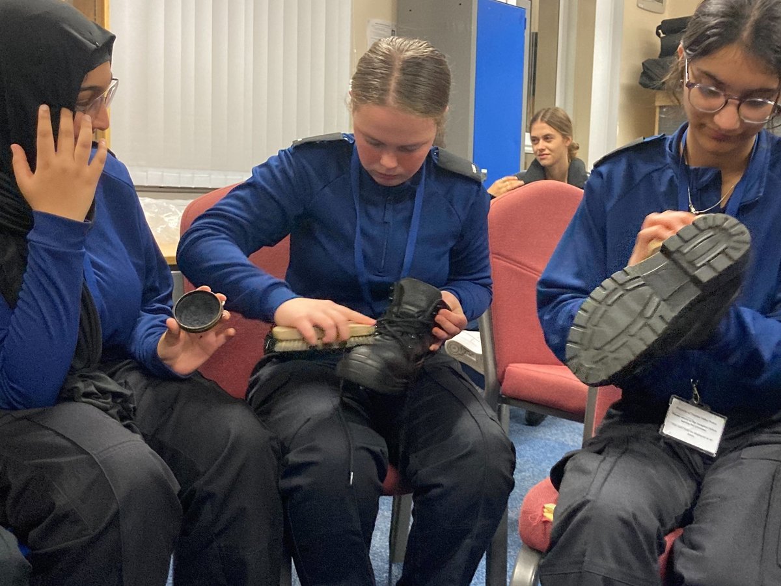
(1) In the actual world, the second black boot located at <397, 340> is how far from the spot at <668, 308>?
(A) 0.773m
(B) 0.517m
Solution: B
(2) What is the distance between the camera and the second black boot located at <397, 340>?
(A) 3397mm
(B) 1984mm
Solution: B
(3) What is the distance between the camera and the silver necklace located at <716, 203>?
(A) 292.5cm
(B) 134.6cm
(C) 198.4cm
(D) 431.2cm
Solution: C
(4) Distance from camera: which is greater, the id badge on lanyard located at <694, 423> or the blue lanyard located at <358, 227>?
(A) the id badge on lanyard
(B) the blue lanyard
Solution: B
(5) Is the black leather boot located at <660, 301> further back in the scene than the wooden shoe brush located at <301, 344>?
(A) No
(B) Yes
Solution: A
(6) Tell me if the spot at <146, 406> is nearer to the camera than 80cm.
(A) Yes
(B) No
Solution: B
